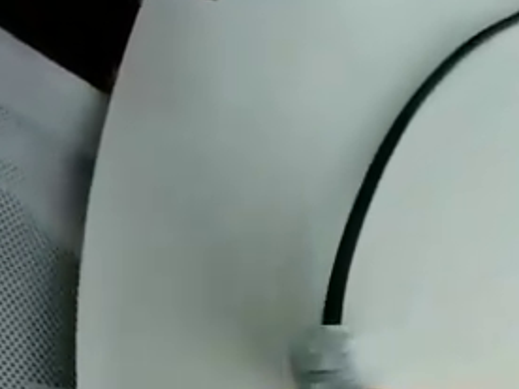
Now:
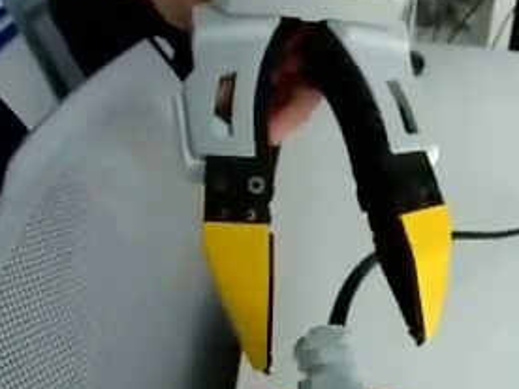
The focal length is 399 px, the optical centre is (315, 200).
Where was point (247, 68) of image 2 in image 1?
moved
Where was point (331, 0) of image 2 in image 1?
moved
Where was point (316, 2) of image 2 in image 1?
moved
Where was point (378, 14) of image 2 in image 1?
moved
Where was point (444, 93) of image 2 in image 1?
out of view
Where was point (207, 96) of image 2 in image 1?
moved
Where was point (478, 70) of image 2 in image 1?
out of view
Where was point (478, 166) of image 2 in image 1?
out of view
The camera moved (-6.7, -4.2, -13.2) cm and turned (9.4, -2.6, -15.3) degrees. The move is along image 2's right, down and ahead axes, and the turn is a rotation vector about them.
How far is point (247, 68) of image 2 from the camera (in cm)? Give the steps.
In image 1: it moved, so can't triangulate
Estimated depth: about 13.3 cm
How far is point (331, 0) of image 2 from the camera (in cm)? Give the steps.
In image 1: it moved, so can't triangulate
Estimated depth: about 13.1 cm
